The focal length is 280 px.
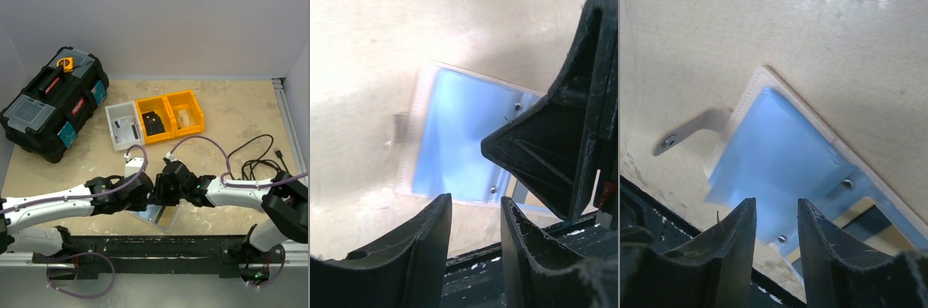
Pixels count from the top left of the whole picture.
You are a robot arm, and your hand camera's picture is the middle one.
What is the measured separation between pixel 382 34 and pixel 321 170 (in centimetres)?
10.7

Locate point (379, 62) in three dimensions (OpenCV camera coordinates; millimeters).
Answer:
(-59, -64, 199)

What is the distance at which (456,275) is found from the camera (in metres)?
0.249

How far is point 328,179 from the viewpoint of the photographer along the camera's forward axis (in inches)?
8.43

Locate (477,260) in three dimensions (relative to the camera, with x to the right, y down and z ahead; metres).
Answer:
(0.013, 0.098, 0.251)

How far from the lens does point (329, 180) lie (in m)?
0.214

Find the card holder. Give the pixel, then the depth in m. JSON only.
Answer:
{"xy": [461, 144], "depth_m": 0.221}

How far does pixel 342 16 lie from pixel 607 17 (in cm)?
17.1

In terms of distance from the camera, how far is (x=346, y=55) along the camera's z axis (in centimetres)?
19.5

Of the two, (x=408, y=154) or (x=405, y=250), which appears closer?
(x=405, y=250)

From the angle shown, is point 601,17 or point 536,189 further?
point 536,189

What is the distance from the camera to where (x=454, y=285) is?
25.1 centimetres

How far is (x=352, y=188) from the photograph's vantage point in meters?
0.218

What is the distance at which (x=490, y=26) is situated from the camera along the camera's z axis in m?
0.204

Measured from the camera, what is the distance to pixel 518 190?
0.240 meters

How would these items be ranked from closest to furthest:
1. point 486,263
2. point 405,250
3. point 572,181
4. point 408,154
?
point 405,250 → point 572,181 → point 408,154 → point 486,263

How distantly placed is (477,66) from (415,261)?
6.54 inches

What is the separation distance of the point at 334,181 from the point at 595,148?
0.185 m
